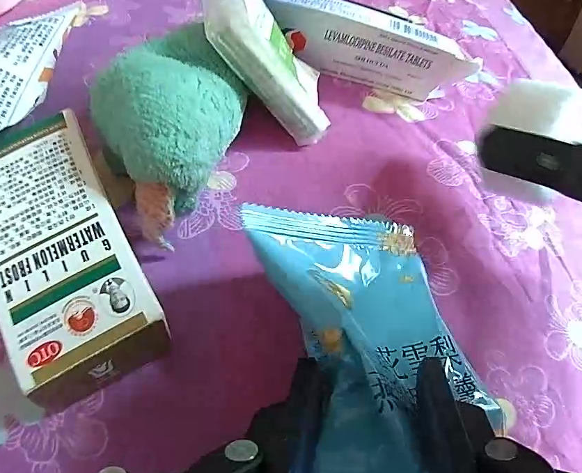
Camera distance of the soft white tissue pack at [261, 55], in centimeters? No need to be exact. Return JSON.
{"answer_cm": 16}
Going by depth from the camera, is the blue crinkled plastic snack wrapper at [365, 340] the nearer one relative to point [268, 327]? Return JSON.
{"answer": true}
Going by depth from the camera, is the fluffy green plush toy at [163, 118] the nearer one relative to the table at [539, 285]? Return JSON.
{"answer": true}
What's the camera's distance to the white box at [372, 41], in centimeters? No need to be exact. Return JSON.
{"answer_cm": 21}
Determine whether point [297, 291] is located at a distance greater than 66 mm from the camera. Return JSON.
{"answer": true}
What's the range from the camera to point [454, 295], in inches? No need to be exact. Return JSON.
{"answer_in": 7}
